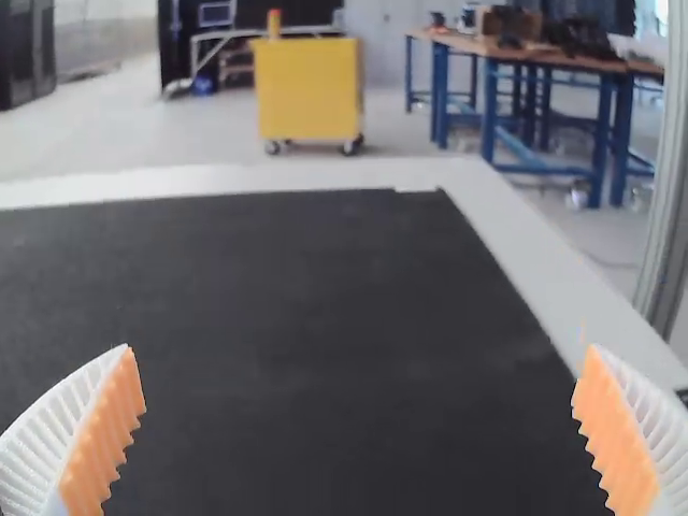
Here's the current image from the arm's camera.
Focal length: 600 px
**How far from the camera would you say point (530, 347) is?
a) 0.3 metres b) 0.5 metres**
b

**How far from the camera would you say point (567, 479) is?
a) 0.1 metres b) 0.3 metres c) 0.2 metres**
b

**How far from the camera would you say point (643, 235) is?
a) 5.4 metres b) 2.8 metres**
b

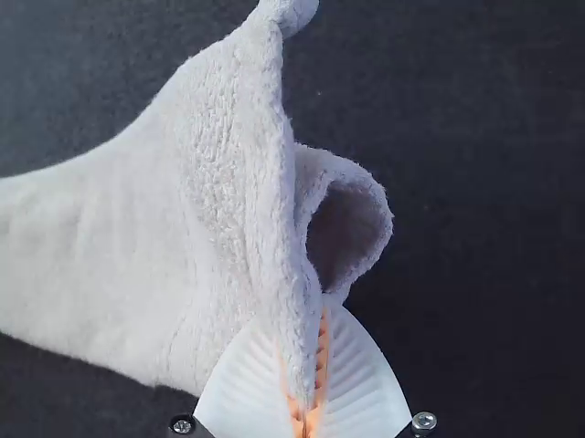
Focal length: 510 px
**How far from the camera would you say point (536, 387) is?
a) 0.1 metres b) 0.2 metres**
b

**How far from the camera would you say point (539, 359) is?
a) 0.3 metres b) 0.1 metres c) 0.4 metres d) 0.2 metres**
d

**How far from the camera would you say point (398, 23) is?
a) 0.3 metres b) 0.2 metres c) 0.1 metres d) 0.4 metres**
a

